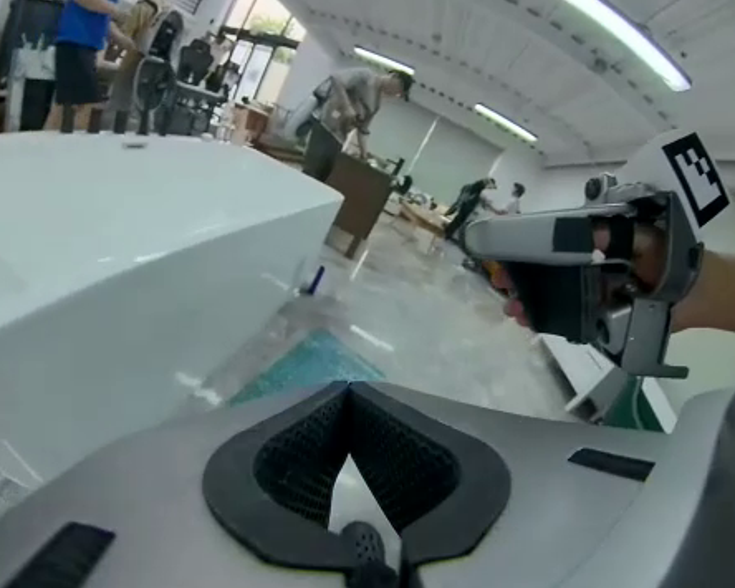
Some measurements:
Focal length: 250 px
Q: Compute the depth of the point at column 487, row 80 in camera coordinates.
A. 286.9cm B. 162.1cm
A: A
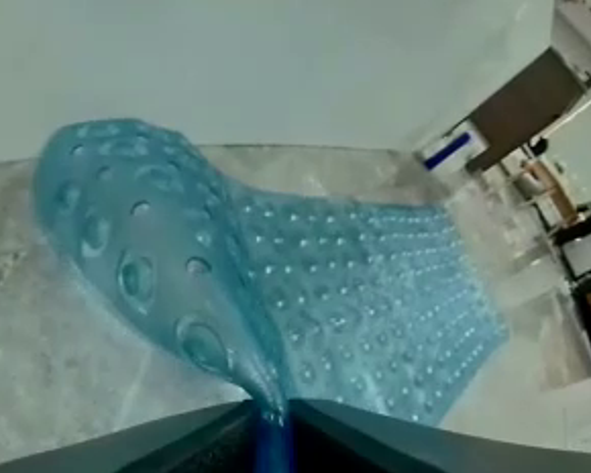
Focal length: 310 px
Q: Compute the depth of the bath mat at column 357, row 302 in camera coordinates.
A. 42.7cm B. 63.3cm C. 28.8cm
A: A
